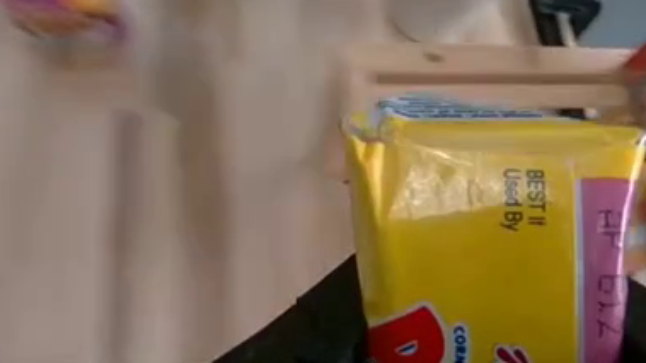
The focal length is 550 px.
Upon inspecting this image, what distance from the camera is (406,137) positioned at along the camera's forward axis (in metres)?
0.069

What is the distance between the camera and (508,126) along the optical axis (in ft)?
0.224

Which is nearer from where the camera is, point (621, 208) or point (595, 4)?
point (621, 208)

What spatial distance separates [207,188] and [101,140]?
0.295 feet

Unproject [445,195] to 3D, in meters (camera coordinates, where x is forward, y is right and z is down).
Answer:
(0.066, 0.015, 0.002)

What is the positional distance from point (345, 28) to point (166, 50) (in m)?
0.164

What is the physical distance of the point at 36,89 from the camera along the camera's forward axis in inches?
18.76

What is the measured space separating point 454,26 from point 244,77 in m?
0.199

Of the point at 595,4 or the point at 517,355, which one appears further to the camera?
the point at 595,4

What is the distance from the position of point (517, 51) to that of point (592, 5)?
28.3 cm

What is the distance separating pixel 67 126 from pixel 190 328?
18.7cm

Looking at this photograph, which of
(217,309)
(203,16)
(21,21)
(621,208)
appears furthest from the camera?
(203,16)

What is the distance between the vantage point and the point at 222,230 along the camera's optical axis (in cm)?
45.1

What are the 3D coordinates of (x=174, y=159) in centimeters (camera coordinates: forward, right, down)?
(46.8, -11.6, -1.8)

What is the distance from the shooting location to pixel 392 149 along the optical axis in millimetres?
69

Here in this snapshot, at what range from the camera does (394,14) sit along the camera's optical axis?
532mm

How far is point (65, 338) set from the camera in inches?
16.22

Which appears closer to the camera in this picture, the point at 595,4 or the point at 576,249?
the point at 576,249

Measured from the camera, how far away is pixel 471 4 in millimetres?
465

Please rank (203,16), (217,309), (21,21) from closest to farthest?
(217,309) → (21,21) → (203,16)

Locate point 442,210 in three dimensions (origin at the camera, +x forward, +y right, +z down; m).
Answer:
(0.066, 0.015, 0.004)

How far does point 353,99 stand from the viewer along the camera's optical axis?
0.312m

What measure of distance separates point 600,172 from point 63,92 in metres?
0.485
